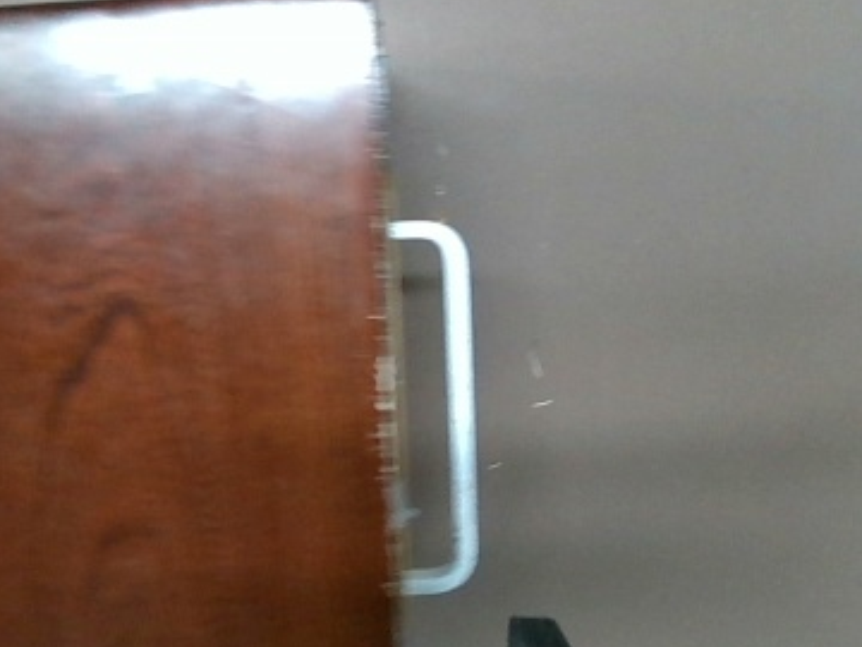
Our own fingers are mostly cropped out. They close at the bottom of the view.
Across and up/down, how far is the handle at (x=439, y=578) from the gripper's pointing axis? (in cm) right by 7.4, down by 8.9
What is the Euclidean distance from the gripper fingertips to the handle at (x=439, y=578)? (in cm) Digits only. 26.8
